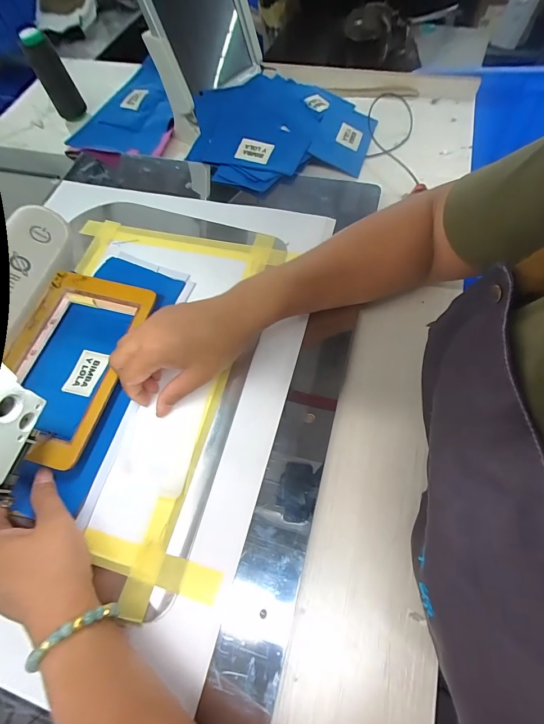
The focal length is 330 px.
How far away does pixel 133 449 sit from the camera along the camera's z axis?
31.1 centimetres

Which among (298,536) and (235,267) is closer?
(298,536)

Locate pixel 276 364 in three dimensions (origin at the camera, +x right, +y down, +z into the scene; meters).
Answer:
(0.004, 0.003, 0.340)

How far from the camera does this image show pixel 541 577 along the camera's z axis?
14.6cm

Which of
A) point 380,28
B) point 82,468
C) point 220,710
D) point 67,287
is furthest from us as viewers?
point 380,28

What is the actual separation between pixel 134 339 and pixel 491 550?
11.21 inches

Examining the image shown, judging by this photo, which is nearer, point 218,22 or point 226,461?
point 226,461

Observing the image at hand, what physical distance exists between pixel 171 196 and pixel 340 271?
0.28 metres

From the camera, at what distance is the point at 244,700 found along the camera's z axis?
0.789 feet

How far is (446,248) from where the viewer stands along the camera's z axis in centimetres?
31.4

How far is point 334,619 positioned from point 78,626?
18.5cm

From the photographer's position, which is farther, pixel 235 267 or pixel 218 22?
pixel 218 22

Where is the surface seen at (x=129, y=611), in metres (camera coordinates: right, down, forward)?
(-0.113, 0.197, 0.262)

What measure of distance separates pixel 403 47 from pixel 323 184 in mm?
1120

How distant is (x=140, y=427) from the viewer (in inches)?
12.52

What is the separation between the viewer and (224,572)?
0.881 ft

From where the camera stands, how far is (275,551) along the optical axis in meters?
0.28

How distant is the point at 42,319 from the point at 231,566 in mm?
316

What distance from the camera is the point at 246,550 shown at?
273 mm

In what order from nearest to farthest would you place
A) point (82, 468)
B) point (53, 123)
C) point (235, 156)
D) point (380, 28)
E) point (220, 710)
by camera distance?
1. point (220, 710)
2. point (82, 468)
3. point (235, 156)
4. point (53, 123)
5. point (380, 28)

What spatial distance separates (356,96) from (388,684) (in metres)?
0.75

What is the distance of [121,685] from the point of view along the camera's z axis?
7.83 inches

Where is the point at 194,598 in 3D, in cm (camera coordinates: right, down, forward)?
(-6.2, 18.7, 26.2)
